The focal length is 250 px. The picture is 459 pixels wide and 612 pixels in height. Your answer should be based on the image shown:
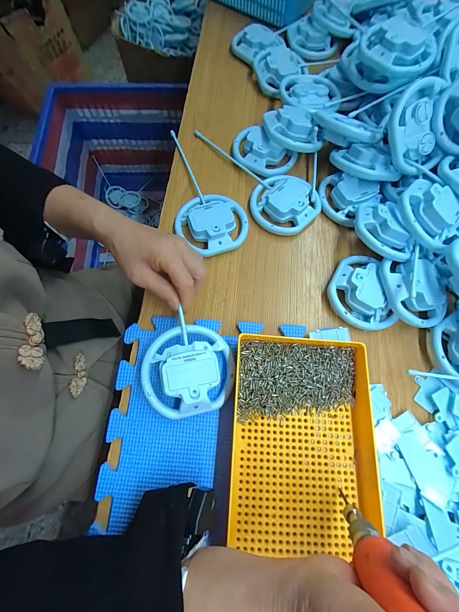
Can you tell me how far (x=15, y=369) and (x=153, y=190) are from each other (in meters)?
1.342

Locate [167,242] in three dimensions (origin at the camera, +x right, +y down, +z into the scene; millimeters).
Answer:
(-67, -70, 274)

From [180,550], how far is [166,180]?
1419 mm

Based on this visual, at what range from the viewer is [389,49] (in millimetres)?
363

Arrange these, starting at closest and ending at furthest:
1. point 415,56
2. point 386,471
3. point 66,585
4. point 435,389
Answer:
point 66,585, point 386,471, point 435,389, point 415,56

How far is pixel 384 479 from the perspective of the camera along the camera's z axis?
0.275m

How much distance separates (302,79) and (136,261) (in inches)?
17.92

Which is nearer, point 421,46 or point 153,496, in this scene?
point 153,496

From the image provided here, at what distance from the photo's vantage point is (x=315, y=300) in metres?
0.348

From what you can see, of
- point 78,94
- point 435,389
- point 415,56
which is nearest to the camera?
point 435,389

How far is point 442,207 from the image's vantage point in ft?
1.011

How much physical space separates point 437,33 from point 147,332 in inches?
25.94

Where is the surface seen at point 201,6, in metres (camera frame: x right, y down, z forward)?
(-0.119, -1.266, 1.054)

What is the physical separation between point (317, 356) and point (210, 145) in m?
0.377

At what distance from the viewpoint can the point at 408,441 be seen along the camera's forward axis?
11.33 inches

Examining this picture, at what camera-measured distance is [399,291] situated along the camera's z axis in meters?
0.308

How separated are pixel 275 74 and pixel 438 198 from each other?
1.200ft

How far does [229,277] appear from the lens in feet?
1.174

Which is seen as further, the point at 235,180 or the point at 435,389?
the point at 235,180

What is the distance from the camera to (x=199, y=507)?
21.5 cm

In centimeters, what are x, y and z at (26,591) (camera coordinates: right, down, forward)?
(-16.7, 23.5, 20.5)

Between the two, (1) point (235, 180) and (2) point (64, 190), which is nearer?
(2) point (64, 190)

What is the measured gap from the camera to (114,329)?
1.279ft
